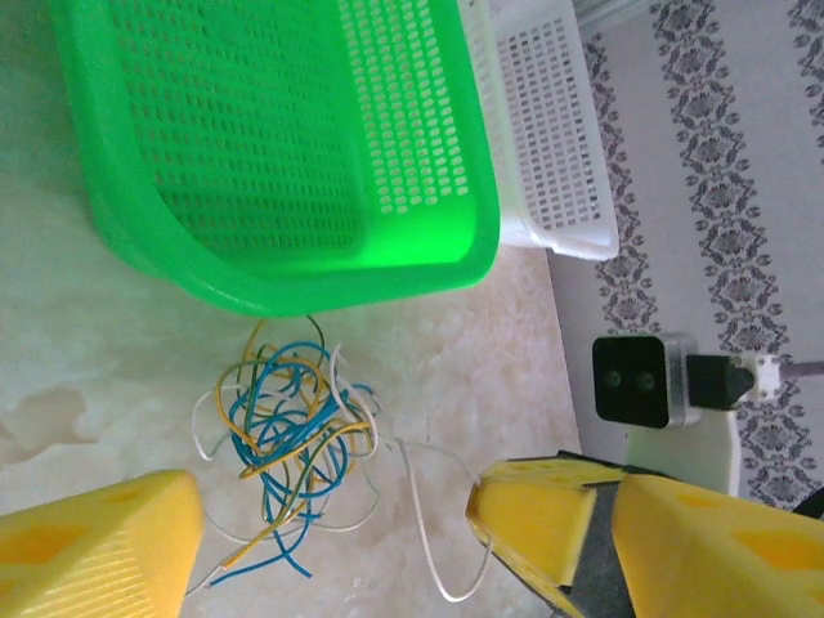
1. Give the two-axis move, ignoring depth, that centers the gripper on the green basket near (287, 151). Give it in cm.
left: 8.0 centimetres, up: 2.1 centimetres
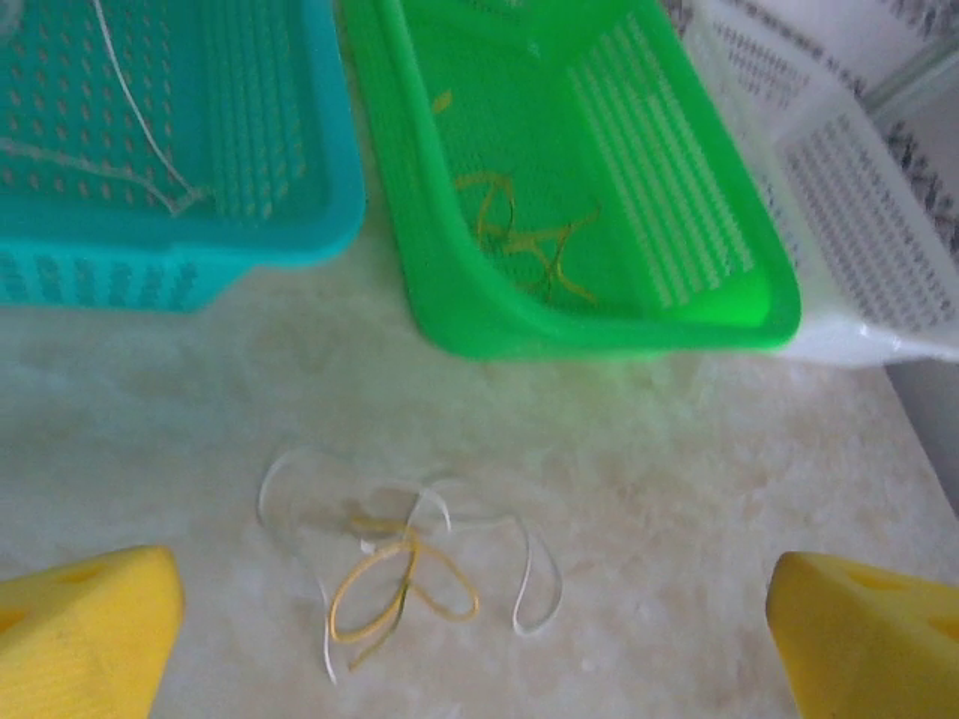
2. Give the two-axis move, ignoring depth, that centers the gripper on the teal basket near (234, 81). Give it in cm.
left: 11.4 centimetres, up: 7.1 centimetres
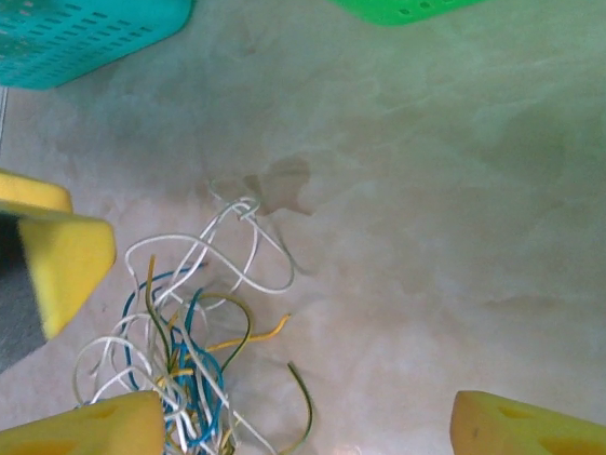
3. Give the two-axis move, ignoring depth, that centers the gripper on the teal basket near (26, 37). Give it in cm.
left: 15.5 centimetres, up: 7.8 centimetres
